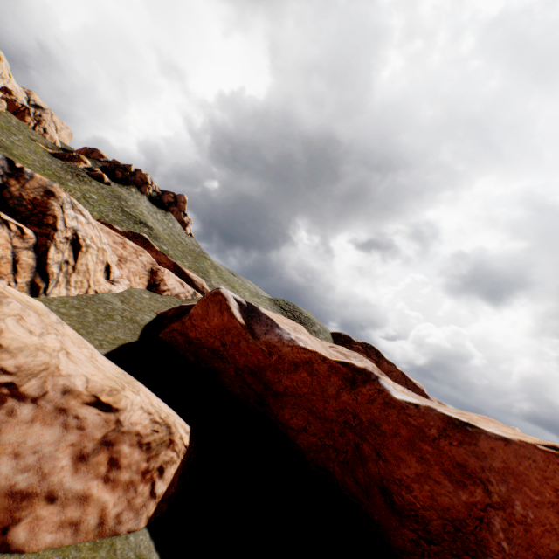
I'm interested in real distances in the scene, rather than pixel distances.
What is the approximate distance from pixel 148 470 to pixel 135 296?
18353 millimetres

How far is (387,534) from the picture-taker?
529 inches

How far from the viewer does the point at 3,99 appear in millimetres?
56938

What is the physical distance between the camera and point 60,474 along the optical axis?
25.0 ft

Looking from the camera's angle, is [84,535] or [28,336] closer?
[84,535]

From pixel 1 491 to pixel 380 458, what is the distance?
1380cm

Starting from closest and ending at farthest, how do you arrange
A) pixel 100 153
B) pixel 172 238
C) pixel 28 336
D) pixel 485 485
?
pixel 28 336
pixel 485 485
pixel 172 238
pixel 100 153

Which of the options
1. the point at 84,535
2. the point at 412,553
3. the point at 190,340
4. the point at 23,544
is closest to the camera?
the point at 23,544

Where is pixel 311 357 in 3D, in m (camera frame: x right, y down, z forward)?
(1.74, 4.27, 15.28)

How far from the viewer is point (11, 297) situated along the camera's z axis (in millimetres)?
10211

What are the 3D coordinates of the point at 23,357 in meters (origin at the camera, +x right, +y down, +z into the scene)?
(-7.55, 2.30, 8.23)

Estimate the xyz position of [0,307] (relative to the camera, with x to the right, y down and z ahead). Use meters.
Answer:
(-9.17, 0.93, 9.18)

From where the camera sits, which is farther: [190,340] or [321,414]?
[190,340]

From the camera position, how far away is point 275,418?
1688 centimetres

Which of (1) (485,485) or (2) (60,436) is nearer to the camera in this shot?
(2) (60,436)

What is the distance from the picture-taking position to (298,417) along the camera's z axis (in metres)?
16.2

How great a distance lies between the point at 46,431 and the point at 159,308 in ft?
59.6

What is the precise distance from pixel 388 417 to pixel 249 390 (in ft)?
28.4

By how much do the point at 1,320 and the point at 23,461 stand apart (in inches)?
166

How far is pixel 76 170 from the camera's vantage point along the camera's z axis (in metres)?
51.8

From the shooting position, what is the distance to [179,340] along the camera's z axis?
65.4 ft

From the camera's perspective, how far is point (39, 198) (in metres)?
17.4

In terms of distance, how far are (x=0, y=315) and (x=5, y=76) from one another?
109508mm
